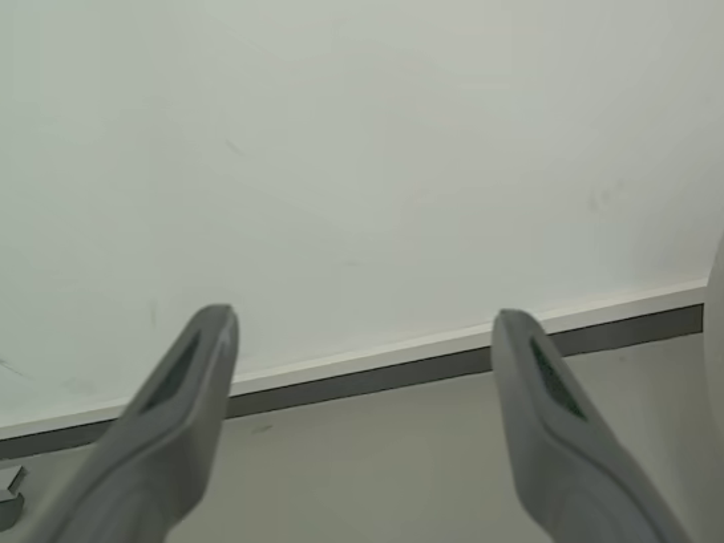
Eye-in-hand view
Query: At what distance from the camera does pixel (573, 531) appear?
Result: Its depth is about 3.0 inches.
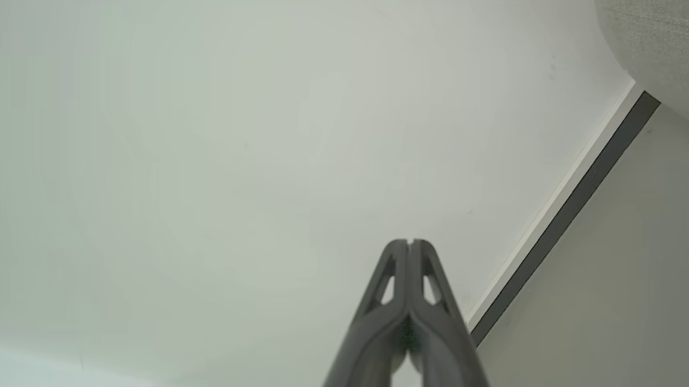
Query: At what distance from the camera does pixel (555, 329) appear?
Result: Its depth is about 26.7 inches.
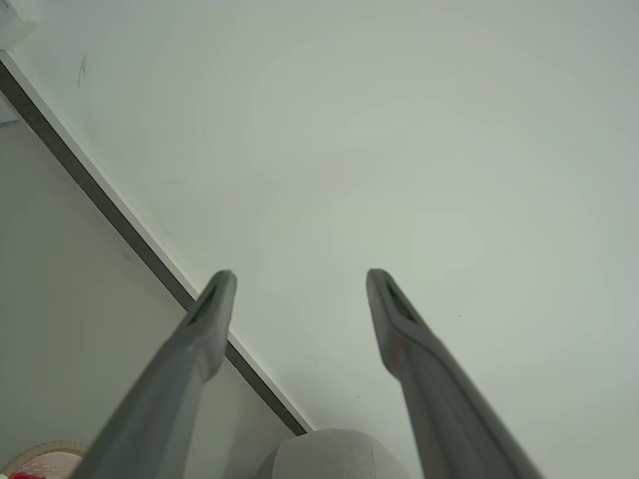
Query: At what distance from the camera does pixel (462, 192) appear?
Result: Its depth is about 27.1 inches.
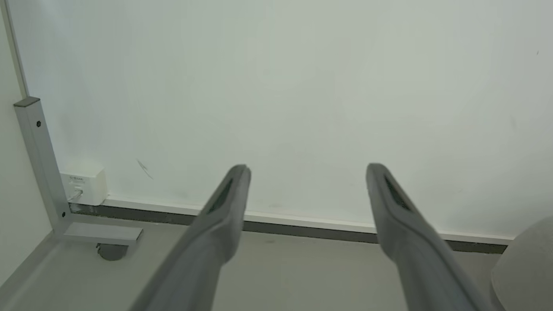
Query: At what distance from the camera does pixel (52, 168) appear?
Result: Its depth is about 24.9 inches.
